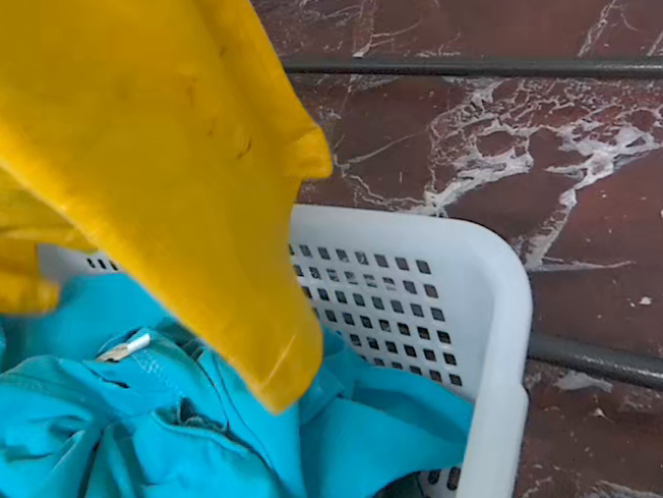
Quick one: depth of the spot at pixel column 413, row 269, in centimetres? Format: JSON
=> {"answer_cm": 31.5}
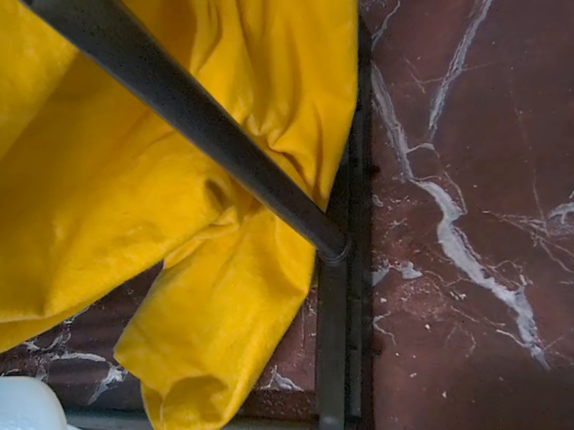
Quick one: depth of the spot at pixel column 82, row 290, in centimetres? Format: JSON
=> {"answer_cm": 20.3}
